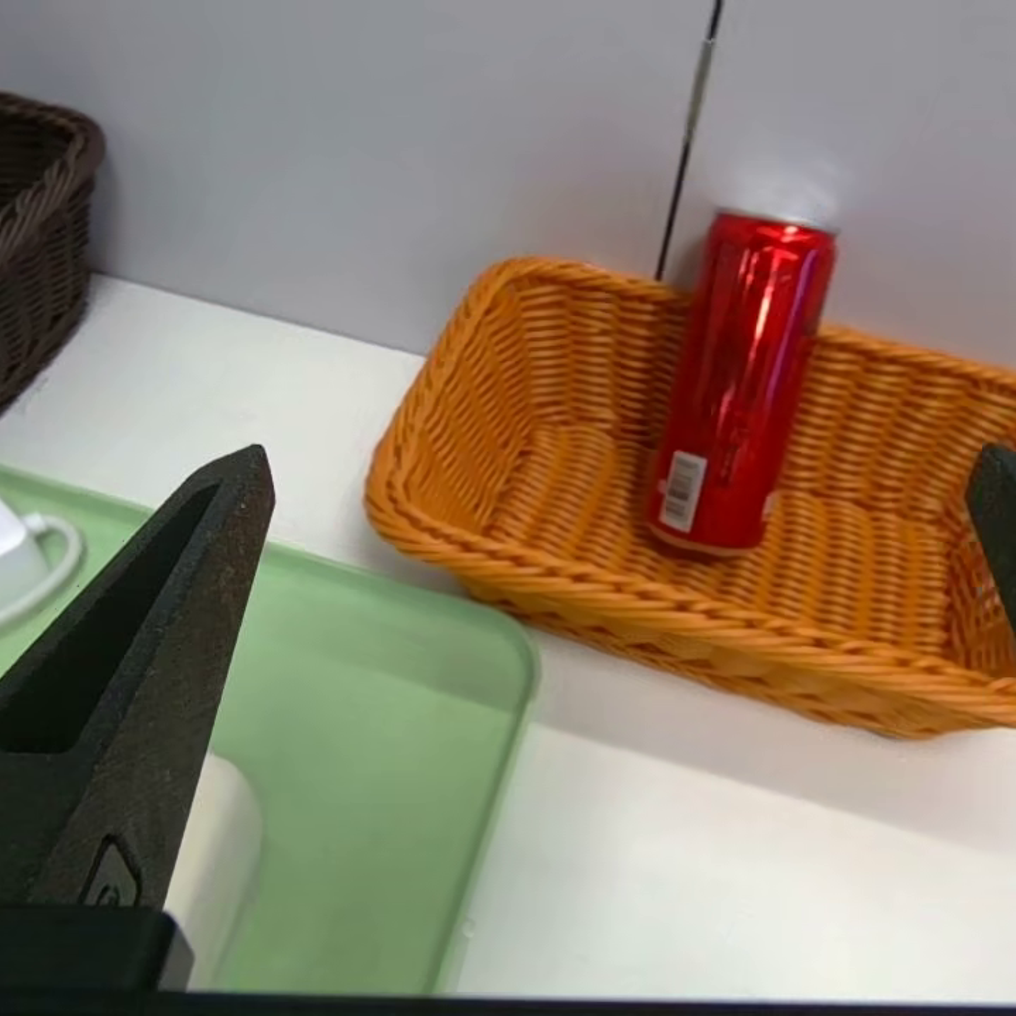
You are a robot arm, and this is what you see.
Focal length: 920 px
The red can @ (765, 265) sits toward which compass direction, east or west, if this photo was taken with the camera level and looking south?
west
Hit the red can @ (765, 265) from its right side, as seen in the image: would it move toward the picture's middle?
yes
Which border of the frame, right or left, lies nearest the orange basket @ (860, 646)?
right
